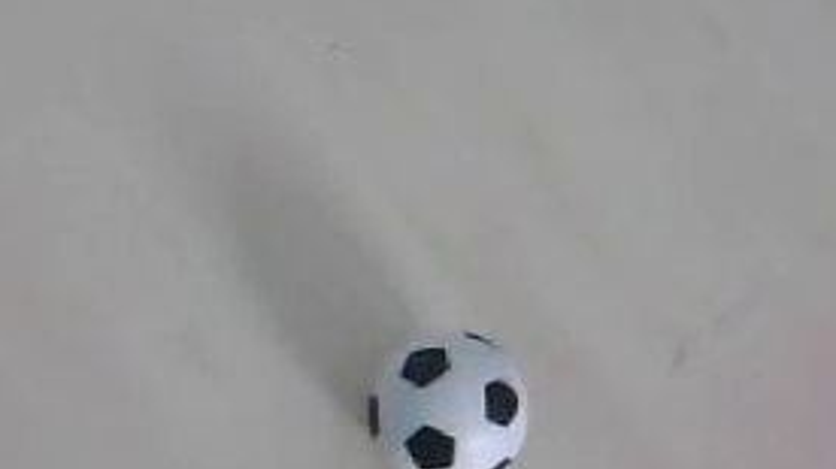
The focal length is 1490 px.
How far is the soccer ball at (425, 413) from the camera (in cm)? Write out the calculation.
Real size ≈ 3.3 cm
Endpoints: (371, 413), (525, 413)
Size in the image = 525 − 371 = 154 px
Depth = focal length × real size / size in the image = 1490 × 3.3 / 154 = 31.9 cm
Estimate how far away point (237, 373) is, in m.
0.335
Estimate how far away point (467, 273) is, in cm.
36.3
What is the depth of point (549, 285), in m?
0.369
